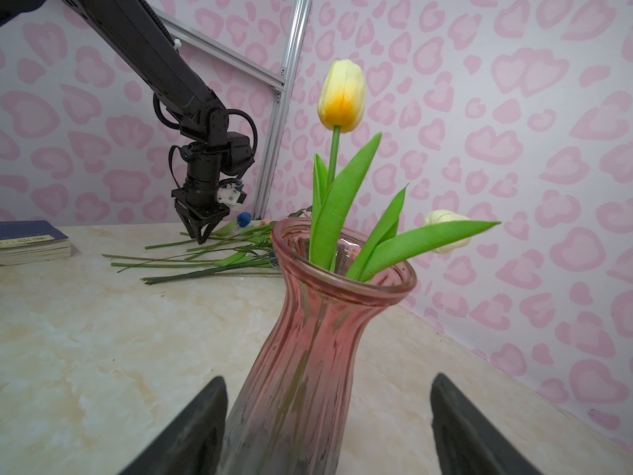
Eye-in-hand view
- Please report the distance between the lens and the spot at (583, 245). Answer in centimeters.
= 44
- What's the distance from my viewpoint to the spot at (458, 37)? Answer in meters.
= 0.55
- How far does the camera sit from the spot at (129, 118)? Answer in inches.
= 24
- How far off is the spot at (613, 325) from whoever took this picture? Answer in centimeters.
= 42
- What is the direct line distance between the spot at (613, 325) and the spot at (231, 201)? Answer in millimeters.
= 742
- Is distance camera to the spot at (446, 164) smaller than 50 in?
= yes
